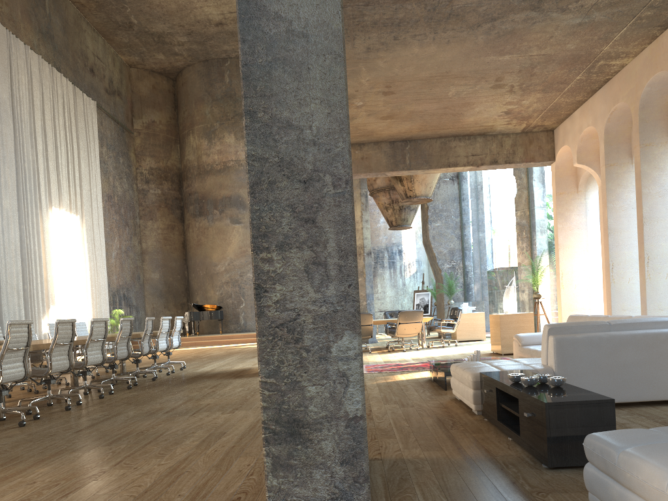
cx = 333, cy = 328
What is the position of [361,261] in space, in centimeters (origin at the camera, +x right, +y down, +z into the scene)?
(76, -187, 1619)

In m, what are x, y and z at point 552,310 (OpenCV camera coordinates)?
(10.10, -0.82, 26.47)

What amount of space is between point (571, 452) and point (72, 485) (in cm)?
282

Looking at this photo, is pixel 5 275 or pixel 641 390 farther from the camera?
pixel 5 275

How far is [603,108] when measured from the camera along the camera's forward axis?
26.3ft

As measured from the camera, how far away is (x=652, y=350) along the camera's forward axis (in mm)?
4681

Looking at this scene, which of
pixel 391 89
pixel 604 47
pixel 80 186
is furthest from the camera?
pixel 80 186

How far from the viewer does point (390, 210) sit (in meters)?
19.0

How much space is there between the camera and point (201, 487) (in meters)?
3.14

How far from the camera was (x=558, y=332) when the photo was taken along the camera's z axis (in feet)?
15.8

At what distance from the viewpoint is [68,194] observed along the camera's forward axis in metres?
17.6

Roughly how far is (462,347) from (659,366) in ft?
26.1

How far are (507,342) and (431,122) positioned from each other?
12.9ft

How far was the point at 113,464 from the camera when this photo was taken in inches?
149

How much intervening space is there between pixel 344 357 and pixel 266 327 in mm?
356

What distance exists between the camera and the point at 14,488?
335cm

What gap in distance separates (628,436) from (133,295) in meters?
22.5

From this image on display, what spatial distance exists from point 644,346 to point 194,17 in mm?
20377

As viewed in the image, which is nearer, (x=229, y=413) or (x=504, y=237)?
(x=229, y=413)

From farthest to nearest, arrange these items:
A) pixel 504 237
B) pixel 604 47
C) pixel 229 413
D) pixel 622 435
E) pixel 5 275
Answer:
pixel 504 237
pixel 5 275
pixel 604 47
pixel 229 413
pixel 622 435

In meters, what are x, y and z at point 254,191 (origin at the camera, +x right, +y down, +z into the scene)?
(-0.34, -0.58, 2.42)

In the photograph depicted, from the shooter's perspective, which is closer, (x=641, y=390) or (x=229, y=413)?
(x=641, y=390)

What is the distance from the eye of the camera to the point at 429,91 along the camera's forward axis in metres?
7.81
